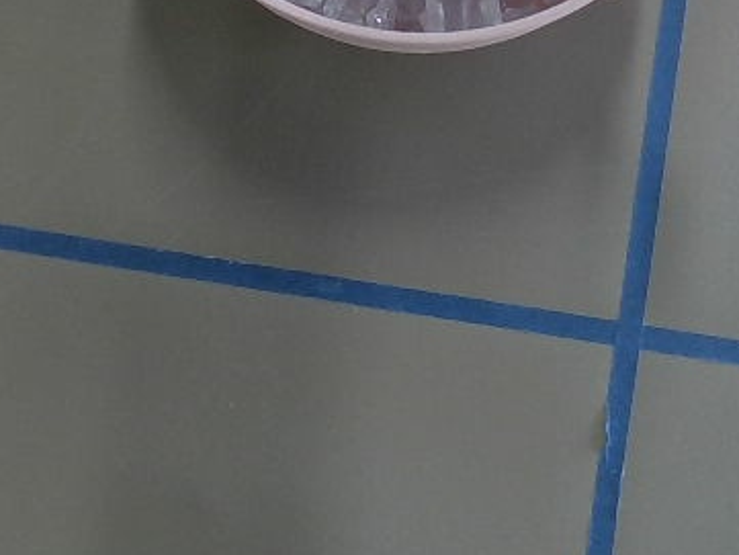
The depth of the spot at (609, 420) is 373 millimetres.
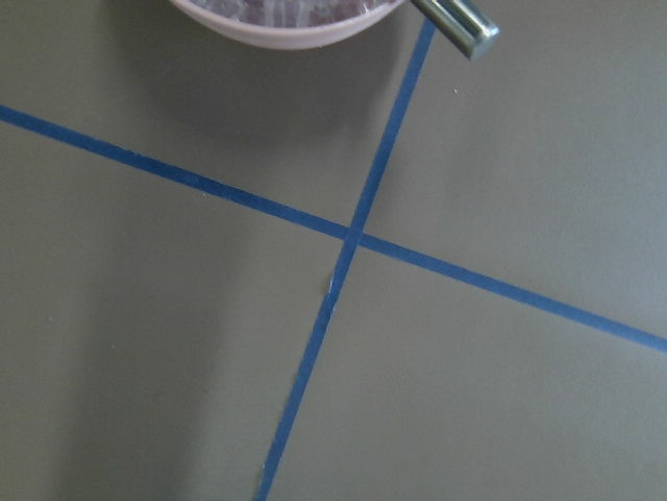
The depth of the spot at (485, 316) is 355 millimetres.
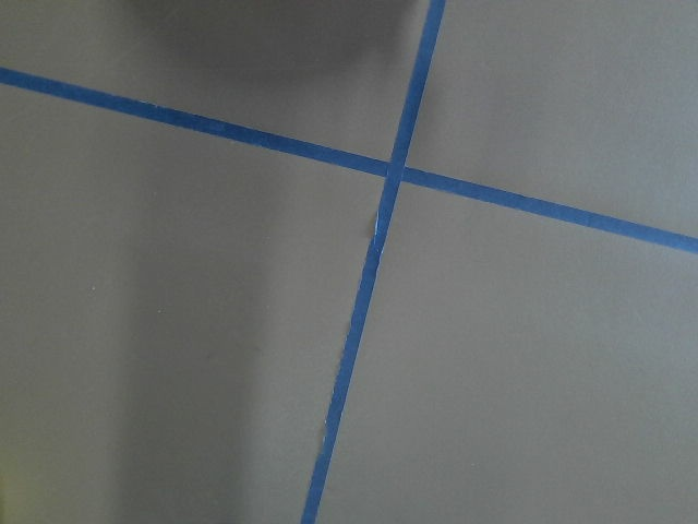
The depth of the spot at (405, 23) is 322 millimetres.
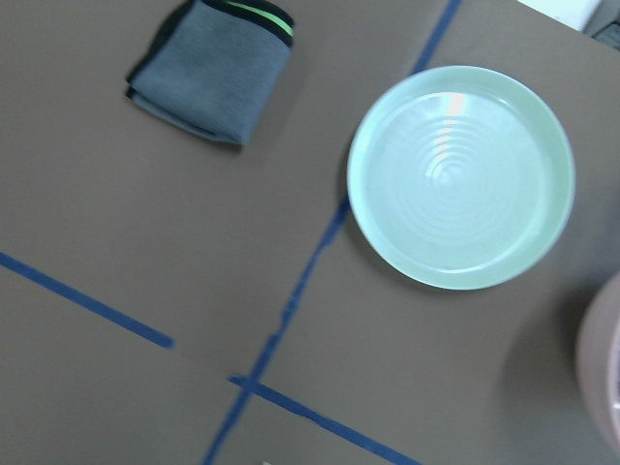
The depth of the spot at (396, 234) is 375 millimetres.
